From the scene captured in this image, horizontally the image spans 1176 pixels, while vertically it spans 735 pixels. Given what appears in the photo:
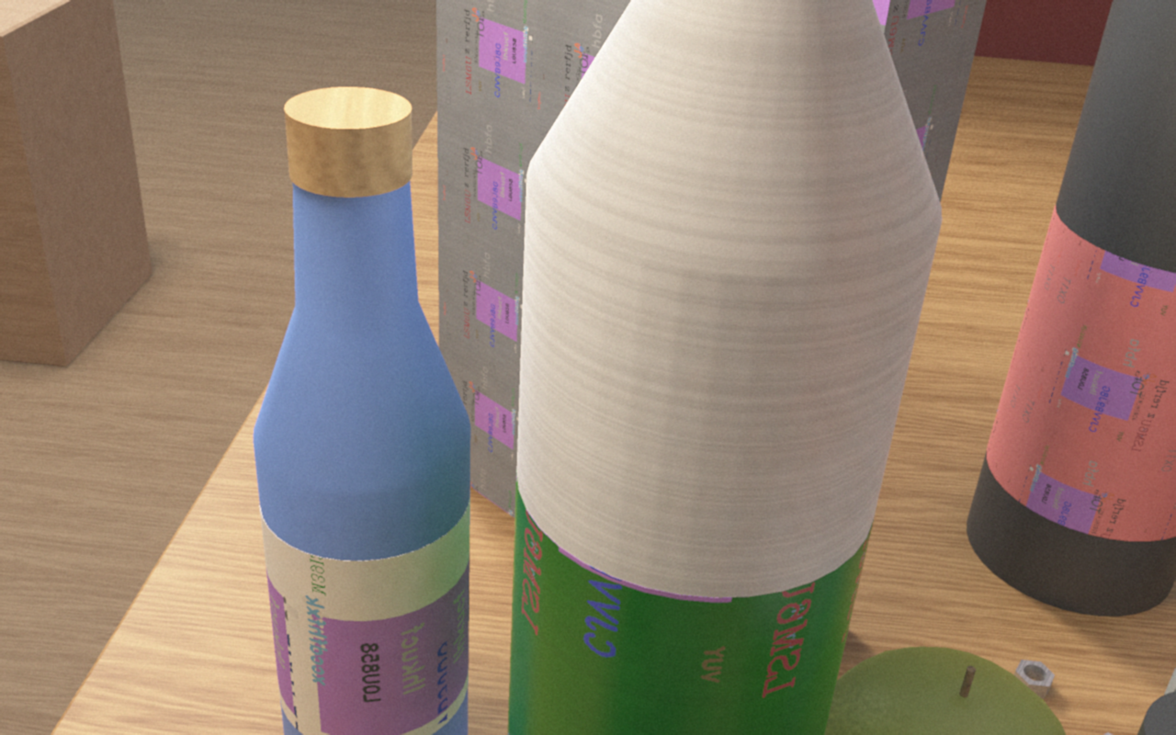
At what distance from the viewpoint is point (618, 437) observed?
9.58 inches

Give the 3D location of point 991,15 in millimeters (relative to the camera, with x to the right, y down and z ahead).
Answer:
(401, -350, 1184)

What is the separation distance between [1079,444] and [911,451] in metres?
0.132

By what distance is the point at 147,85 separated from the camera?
3244mm

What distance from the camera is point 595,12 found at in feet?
1.275

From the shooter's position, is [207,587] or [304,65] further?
[304,65]

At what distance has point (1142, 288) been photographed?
0.422 m

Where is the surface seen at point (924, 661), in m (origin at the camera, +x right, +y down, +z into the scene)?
(0.101, 0.088, 0.358)

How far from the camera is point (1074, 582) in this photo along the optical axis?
0.486 m

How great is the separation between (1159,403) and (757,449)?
26.7 centimetres

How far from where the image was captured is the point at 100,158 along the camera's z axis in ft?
6.728

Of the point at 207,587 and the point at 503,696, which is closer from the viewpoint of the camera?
the point at 503,696

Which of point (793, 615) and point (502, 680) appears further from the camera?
point (502, 680)

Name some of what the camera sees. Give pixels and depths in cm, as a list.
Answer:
- nut (1035, 673): 45.7 cm

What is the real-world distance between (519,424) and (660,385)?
0.058m

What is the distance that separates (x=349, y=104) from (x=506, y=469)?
9.92 inches

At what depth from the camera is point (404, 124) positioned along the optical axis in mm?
284

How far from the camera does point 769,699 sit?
27.9 centimetres
